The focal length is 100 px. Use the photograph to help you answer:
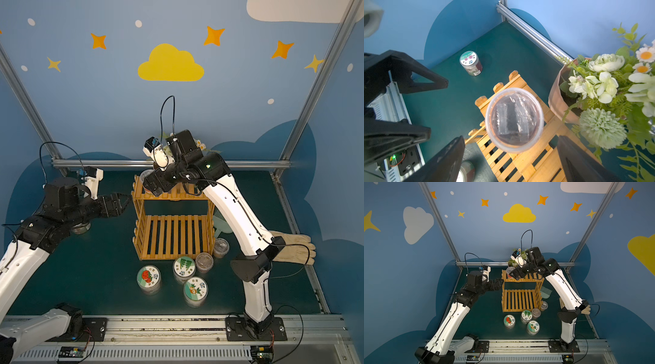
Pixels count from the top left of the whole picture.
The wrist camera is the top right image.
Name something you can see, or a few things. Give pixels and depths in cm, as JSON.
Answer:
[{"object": "small jar", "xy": [471, 62], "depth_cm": 46.7}]

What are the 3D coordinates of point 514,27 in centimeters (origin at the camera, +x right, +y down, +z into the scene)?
(3.1, -35.1, 66.4)

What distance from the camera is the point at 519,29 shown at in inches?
24.73

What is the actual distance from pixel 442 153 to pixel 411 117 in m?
0.58

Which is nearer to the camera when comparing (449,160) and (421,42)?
(449,160)

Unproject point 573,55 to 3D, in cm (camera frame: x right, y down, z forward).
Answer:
(29.2, -13.0, 46.9)

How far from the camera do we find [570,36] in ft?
1.42

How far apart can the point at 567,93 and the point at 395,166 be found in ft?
2.20

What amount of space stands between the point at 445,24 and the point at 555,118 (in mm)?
604

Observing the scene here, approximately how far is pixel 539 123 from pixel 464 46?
0.66 m

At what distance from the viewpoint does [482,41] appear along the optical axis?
25.01 inches

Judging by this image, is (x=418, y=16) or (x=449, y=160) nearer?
(x=449, y=160)

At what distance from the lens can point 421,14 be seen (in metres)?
0.42

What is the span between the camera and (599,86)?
17.0cm

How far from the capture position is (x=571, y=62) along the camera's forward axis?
0.23m

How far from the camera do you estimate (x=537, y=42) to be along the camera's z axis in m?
0.54

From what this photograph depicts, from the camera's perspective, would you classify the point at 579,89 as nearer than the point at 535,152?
No

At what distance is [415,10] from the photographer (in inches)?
15.79
